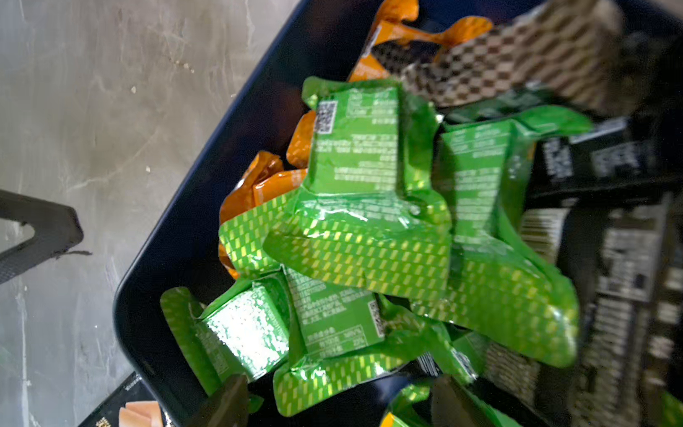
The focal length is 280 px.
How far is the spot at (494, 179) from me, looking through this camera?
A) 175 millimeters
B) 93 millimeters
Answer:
B
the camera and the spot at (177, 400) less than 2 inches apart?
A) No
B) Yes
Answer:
A
